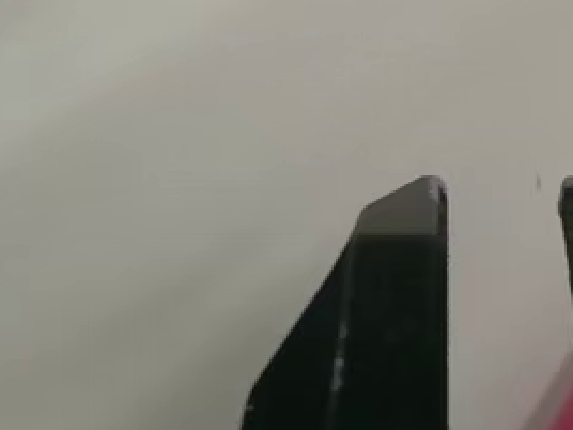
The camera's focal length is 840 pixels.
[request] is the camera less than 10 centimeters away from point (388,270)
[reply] Yes
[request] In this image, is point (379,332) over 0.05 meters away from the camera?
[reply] Yes
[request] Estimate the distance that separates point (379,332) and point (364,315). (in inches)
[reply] 0.1 inches
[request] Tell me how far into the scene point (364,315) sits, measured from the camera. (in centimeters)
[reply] 6.9 centimeters
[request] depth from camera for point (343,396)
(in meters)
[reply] 0.064 meters
